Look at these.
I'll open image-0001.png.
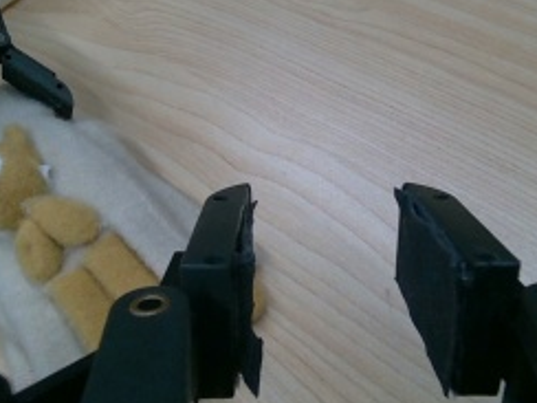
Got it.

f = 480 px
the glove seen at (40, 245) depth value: 19.1cm.
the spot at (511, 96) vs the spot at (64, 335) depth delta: 4.0cm.
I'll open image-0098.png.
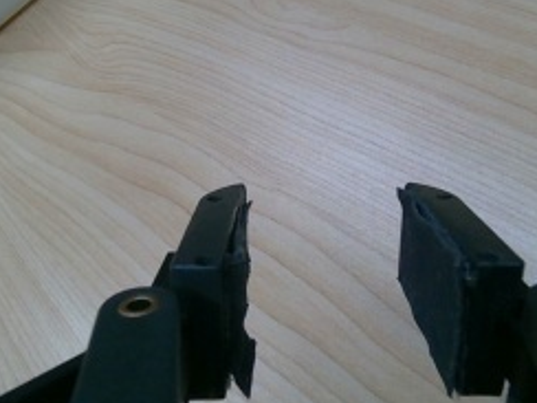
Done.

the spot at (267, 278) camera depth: 19.0cm.
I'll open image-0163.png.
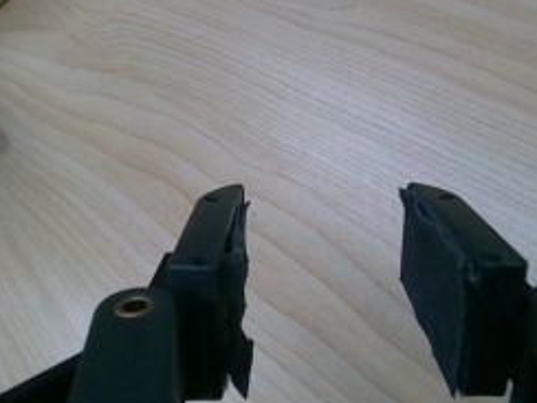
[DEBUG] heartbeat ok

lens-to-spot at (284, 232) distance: 18.8cm.
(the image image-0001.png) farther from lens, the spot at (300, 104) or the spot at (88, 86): The spot at (88, 86).
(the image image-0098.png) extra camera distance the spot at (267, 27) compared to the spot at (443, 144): 6.9cm.
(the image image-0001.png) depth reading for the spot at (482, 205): 19.7cm.
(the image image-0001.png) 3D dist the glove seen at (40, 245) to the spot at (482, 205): 18.0cm.
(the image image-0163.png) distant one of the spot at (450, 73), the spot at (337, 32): The spot at (337, 32).
